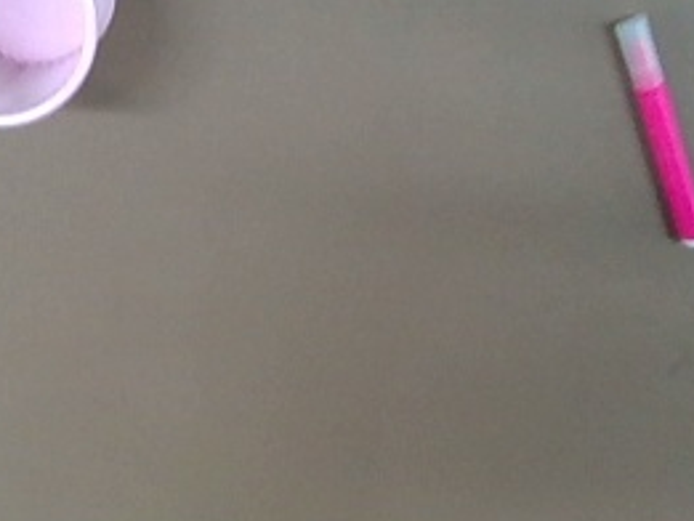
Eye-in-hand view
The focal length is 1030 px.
**Estimate how far the pink marker at pixel (660, 128) lies from the spot at pixel (331, 118) in the physical scene. Use inches.**
That's roughly 6.7 inches.

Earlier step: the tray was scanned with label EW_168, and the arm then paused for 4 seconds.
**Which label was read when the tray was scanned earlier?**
The tray's label was read as EW_168.

**Between the spot at pixel (612, 75) and the spot at pixel (607, 213), how far is it, in inches?**
Around 3.0 inches.

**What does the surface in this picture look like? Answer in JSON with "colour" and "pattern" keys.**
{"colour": "grey-brown", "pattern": "plain"}

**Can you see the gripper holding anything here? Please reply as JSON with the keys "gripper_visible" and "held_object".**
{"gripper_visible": false, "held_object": null}

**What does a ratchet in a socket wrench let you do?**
Turn a fastener without repositioning the tool

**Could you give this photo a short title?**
Pink marker and pale pink container

**Distance of the spot at pixel (498, 349) from the lens, in inches?**
It's about 23.8 inches away.

